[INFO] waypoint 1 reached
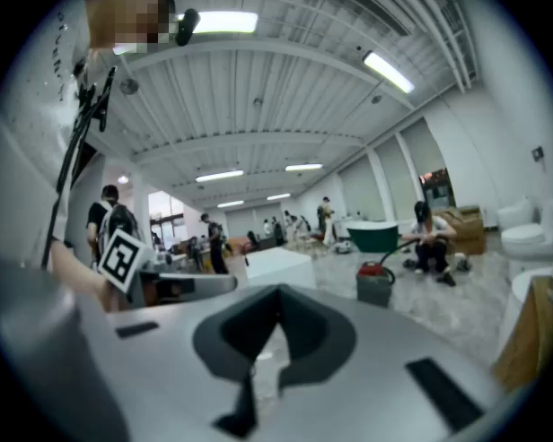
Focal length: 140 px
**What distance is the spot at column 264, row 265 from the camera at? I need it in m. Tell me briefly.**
It's roughly 1.69 meters from the lens.

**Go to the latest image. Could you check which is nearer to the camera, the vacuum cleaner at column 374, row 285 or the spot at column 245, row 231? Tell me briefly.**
Should be the vacuum cleaner at column 374, row 285.

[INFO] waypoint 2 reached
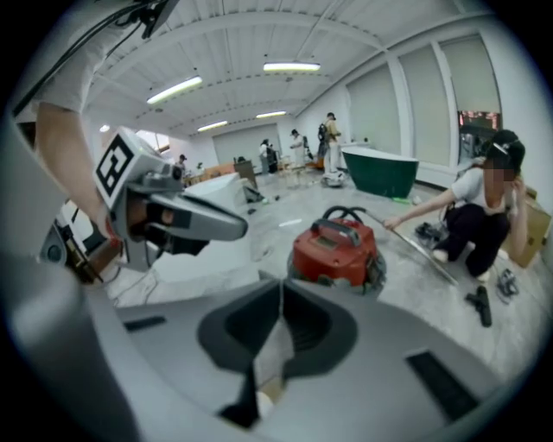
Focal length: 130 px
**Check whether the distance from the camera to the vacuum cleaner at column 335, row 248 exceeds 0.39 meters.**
No.

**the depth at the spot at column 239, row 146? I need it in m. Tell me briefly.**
The depth is 5.95 meters.

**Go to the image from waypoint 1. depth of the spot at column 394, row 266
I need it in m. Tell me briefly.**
Maybe 1.61 meters.

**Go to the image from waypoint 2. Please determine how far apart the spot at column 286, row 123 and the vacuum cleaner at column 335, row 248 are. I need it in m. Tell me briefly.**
That's roughly 7.43 meters.

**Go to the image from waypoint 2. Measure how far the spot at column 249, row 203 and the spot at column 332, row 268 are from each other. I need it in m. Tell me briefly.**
About 2.14 meters, straight-line.

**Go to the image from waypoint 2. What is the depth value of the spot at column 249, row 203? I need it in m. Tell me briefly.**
About 2.26 meters from the camera.

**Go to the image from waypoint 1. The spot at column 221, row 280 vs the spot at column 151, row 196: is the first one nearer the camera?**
Yes.

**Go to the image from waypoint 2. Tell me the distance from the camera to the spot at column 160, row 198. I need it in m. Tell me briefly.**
Approximately 0.11 meters.

